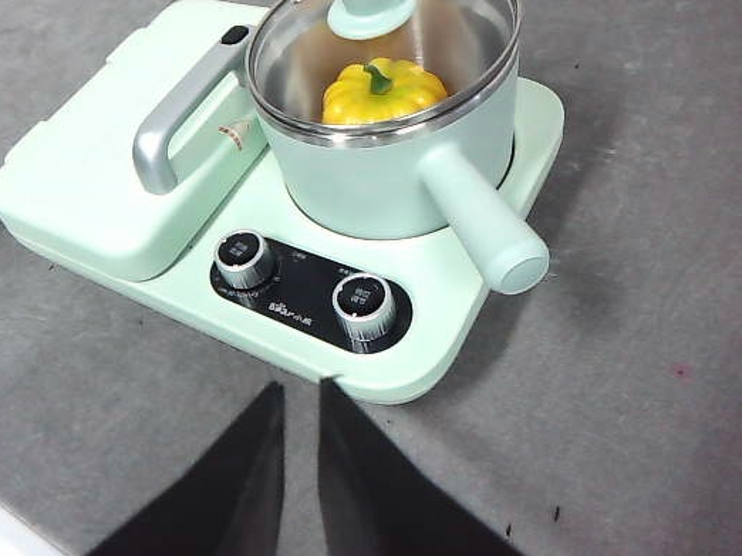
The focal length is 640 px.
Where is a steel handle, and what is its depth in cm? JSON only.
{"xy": [172, 124], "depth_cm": 40.2}
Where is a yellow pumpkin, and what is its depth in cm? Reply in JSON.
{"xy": [385, 94], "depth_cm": 39.2}
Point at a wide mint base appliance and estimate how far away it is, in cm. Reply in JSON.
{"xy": [302, 322], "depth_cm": 36.8}
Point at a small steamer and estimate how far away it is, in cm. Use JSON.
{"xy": [383, 172], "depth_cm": 34.0}
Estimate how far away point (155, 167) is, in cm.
40.1
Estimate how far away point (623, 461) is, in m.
0.335
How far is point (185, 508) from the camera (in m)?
0.078
